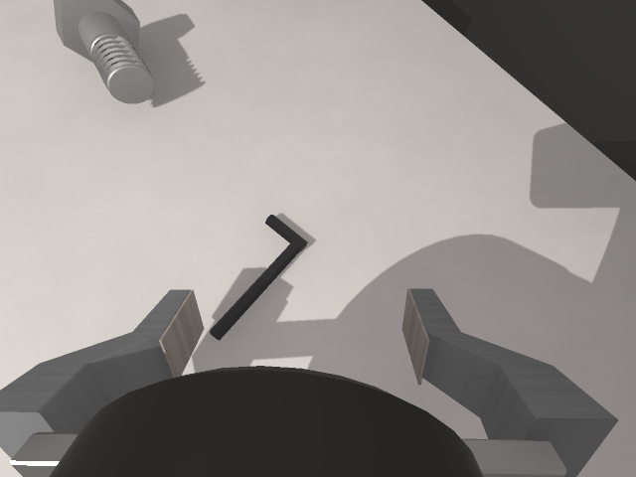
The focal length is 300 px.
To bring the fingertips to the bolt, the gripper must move 8.8 centimeters to the left, 8.1 centimeters up and 7.5 centimeters forward.
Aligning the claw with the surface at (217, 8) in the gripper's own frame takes 5.8 centimeters to the left and 10.4 centimeters up.
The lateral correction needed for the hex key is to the left.
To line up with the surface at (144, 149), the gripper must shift left.
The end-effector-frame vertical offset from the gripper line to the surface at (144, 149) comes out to 3.9 centimeters up.
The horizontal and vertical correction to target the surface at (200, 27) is 6.5 centimeters to the left and 9.4 centimeters up.
